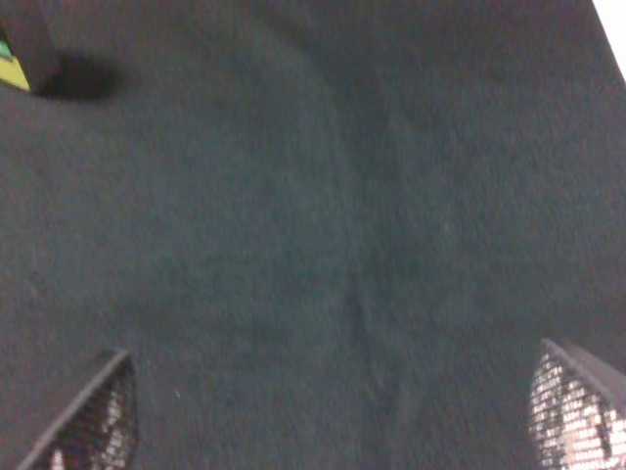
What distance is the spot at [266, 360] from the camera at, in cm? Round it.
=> Looks like 38 centimetres.
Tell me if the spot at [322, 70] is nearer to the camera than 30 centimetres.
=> no
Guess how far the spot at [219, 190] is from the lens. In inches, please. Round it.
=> Depth: 18 inches.
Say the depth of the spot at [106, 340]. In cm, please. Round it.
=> Its depth is about 39 centimetres.
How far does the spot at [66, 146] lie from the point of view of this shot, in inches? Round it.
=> Roughly 18 inches.
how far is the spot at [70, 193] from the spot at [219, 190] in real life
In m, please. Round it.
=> That's roughly 0.11 metres.
